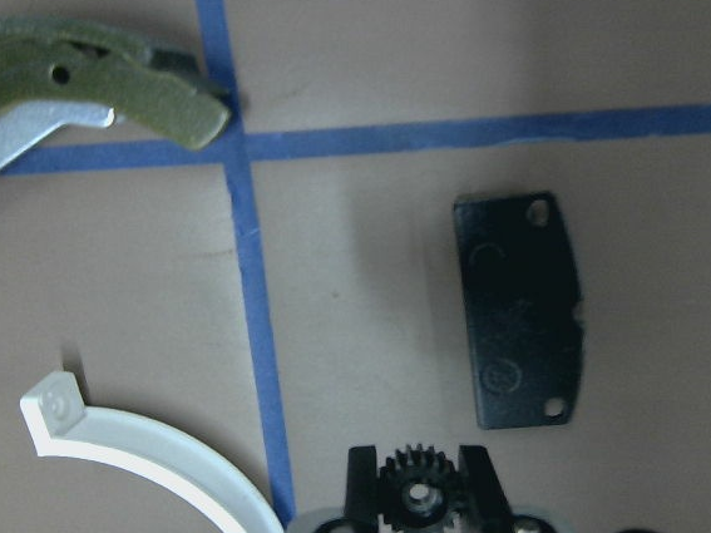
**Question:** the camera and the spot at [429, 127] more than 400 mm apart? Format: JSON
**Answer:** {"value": false}

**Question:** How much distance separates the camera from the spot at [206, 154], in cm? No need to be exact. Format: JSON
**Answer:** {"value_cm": 20}

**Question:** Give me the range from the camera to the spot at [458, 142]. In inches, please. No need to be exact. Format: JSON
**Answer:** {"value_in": 7}

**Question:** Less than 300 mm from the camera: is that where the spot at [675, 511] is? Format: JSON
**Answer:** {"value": true}

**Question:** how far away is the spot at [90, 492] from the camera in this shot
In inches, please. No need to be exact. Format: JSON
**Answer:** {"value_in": 10}

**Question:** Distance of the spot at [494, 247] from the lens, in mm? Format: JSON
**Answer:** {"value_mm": 189}

